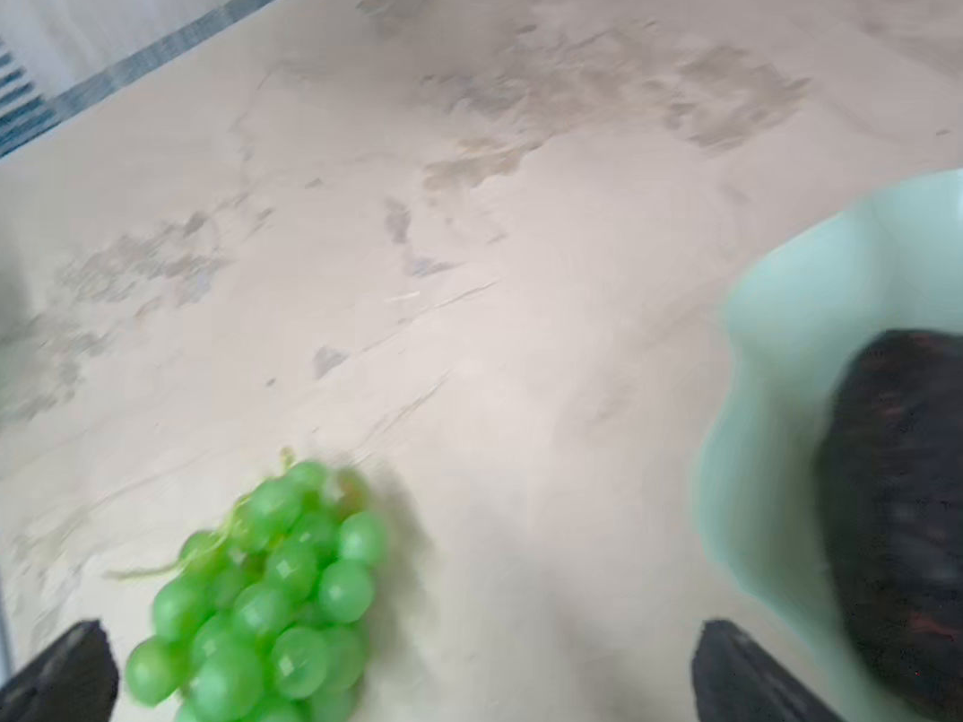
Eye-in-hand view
For the TCP to aim directly at the bowl at (x=902, y=236), the required in-plane correction is 17.7 cm right and 1.6 cm up.
To grasp the grapes at (x=259, y=645), the jaws have to slide left.
The axial distance from the jaws to the grapes at (x=259, y=645) is 6.2 cm.
